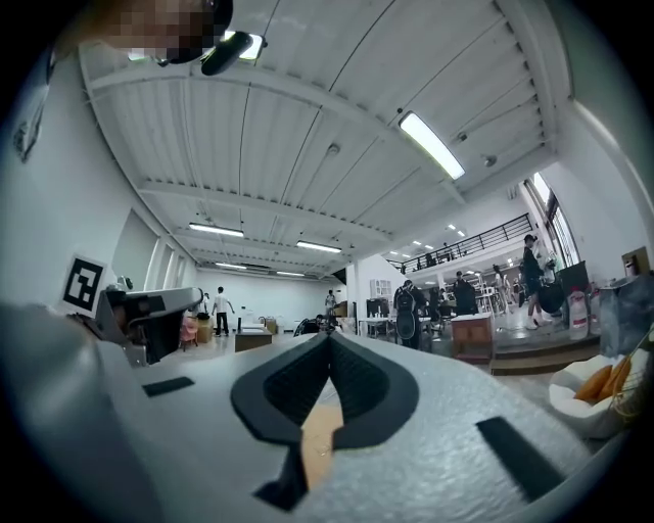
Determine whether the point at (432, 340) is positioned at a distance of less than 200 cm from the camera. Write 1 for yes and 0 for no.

0

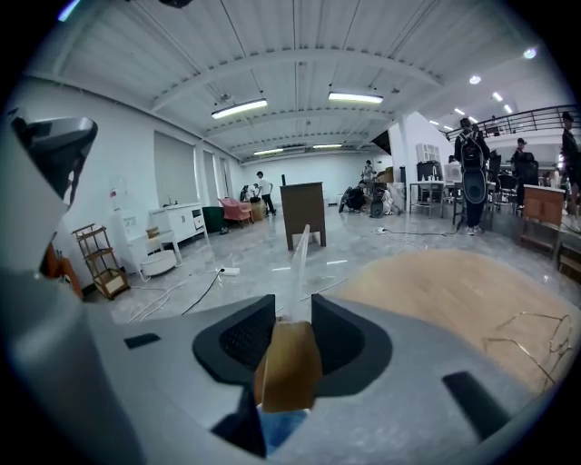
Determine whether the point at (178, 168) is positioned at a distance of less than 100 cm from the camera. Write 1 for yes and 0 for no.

0

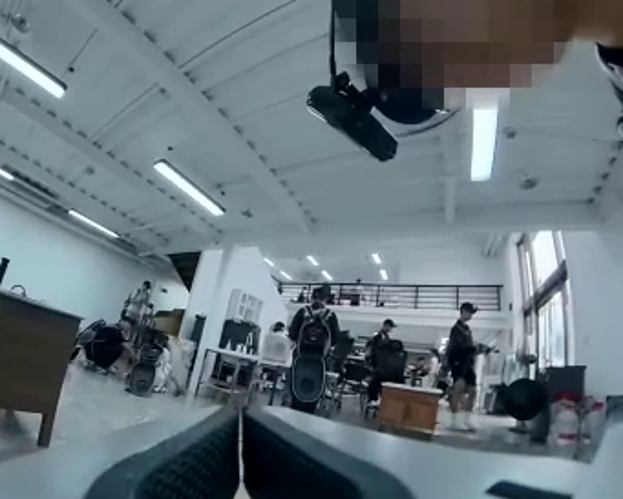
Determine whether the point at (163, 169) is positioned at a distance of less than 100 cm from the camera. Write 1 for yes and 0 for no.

0

